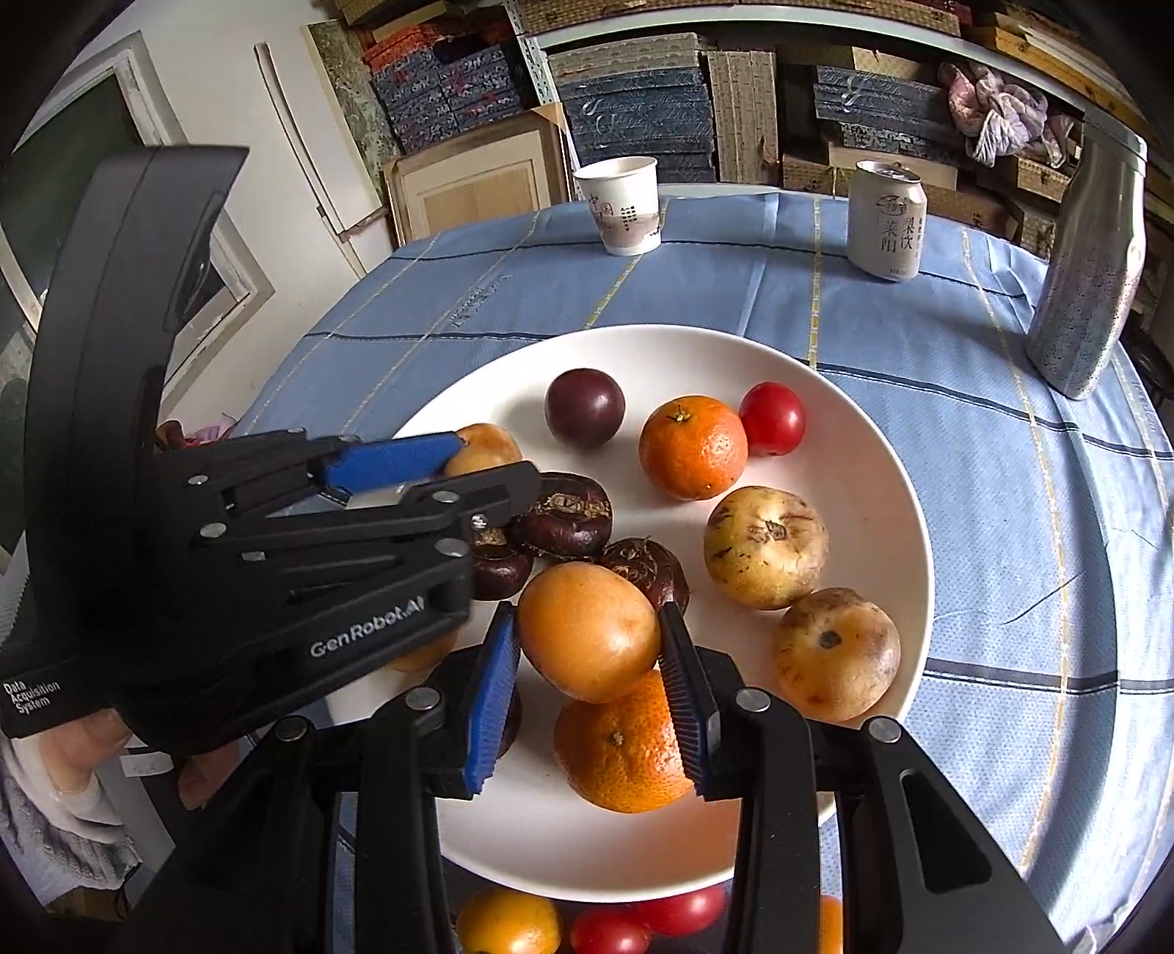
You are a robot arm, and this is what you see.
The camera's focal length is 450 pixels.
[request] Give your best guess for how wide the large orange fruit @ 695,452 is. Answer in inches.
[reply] 1.7 inches
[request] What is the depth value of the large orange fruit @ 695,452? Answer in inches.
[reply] 6.6 inches
